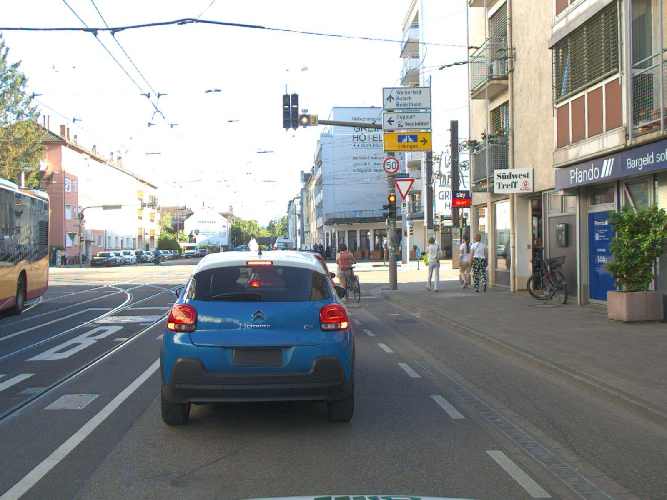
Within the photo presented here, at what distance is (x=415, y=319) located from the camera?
14603mm

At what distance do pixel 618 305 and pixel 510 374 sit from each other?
15.3 feet

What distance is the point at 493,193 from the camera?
20949 millimetres

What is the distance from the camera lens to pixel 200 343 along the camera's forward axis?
17.9ft

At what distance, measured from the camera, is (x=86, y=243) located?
248ft

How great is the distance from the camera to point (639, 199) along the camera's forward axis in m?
12.7

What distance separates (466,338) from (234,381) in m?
6.72

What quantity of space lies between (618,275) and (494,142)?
9.99 metres

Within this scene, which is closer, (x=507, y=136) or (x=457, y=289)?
(x=507, y=136)

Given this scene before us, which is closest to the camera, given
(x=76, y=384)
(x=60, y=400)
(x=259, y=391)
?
(x=259, y=391)

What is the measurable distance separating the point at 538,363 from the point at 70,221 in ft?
227

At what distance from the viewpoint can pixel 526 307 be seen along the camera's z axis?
47.7 feet

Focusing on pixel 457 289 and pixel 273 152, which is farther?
pixel 273 152

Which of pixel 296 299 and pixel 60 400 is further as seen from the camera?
pixel 60 400

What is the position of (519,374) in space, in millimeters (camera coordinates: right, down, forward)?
(2235, 1428, 8089)

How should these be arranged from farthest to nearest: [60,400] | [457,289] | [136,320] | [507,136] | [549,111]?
1. [457,289]
2. [507,136]
3. [549,111]
4. [136,320]
5. [60,400]

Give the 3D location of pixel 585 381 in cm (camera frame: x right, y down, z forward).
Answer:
(276, 138, 739)

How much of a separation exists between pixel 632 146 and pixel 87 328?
416 inches

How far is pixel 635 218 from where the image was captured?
452 inches

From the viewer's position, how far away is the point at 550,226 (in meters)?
16.8

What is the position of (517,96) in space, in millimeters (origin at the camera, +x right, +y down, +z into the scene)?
(5137, -4094, 18787)

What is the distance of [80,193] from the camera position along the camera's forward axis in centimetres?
7445

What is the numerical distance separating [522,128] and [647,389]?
1284 cm
